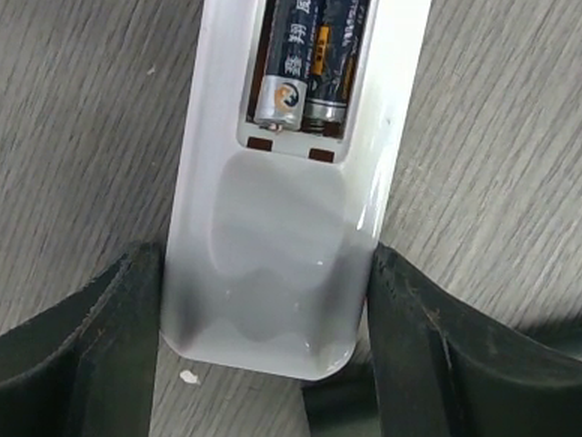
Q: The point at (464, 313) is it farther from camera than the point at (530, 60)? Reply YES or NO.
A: NO.
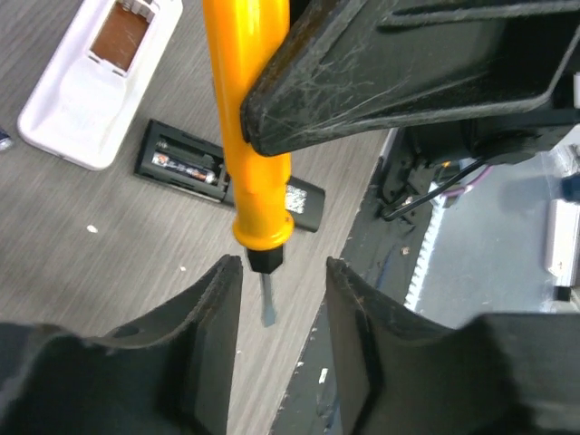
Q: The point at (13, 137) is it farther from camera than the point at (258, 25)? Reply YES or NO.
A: YES.
